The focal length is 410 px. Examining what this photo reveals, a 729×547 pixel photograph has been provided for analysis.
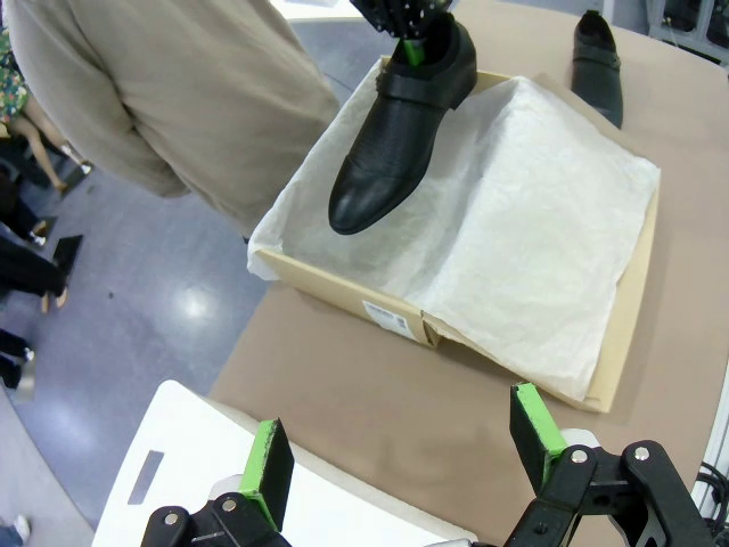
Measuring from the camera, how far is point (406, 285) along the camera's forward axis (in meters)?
0.51

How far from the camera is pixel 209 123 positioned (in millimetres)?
557

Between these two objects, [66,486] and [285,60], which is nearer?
[285,60]

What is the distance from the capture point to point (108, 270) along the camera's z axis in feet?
6.71

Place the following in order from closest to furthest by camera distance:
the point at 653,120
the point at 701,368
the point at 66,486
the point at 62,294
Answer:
1. the point at 701,368
2. the point at 653,120
3. the point at 66,486
4. the point at 62,294

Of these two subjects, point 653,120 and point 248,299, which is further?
point 248,299

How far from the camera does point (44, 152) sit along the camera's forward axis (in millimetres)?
2342

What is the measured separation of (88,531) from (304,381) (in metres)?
1.96

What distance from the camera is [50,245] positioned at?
236.2cm

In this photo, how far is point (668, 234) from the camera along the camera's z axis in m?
0.45

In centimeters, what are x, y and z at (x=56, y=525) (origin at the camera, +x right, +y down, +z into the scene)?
(-165.1, 131.9, 147.0)

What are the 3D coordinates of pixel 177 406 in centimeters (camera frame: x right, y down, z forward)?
(-19.2, 13.0, 38.1)

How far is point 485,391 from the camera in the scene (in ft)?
1.44

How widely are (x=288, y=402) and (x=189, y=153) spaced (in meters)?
0.40

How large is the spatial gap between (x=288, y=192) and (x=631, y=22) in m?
2.39

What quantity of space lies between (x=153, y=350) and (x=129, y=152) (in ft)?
4.80

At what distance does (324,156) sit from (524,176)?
0.800 feet

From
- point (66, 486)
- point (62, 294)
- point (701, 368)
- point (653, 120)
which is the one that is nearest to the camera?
point (701, 368)

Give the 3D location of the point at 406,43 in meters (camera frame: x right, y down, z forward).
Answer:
(0.045, -0.255, 0.396)

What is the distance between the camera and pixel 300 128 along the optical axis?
2.236ft

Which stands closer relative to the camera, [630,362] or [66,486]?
[630,362]

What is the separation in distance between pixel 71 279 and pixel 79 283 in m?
0.12

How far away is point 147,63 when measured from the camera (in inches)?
17.31
